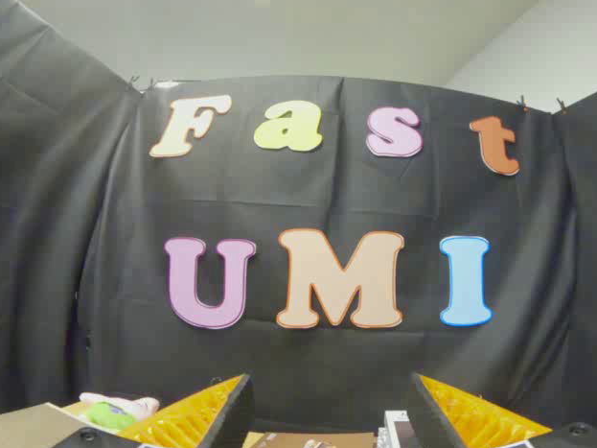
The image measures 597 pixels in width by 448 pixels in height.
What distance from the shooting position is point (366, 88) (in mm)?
1066

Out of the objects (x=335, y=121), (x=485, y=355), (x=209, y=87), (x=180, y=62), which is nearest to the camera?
(x=485, y=355)

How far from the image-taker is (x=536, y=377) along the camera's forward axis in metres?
0.58

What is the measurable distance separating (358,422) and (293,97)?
127.7cm

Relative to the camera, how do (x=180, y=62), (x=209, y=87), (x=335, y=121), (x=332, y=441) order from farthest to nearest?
(x=180, y=62)
(x=209, y=87)
(x=335, y=121)
(x=332, y=441)

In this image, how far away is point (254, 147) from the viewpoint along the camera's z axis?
3.473 ft

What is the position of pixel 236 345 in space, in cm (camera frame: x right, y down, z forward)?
(-19.1, 39.7, 83.9)

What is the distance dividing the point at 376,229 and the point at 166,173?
78.3cm

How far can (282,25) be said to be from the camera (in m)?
1.32

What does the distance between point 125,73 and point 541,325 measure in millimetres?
2232

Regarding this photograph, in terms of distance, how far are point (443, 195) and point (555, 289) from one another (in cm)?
46.5

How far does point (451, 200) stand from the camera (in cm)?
84.6

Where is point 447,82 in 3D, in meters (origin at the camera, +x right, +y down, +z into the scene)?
(0.837, -1.000, 1.556)

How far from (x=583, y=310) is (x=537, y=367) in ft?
0.76

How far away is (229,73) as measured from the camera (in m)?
1.56

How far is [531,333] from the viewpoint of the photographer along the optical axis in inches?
24.94

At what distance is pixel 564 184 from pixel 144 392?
1.54 metres

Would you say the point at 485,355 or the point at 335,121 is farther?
the point at 335,121

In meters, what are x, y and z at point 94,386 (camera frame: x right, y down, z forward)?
(-0.723, 0.582, 0.758)

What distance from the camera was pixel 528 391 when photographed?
581 millimetres

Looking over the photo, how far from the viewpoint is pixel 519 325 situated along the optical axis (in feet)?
2.10

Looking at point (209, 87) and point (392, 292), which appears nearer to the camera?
point (392, 292)
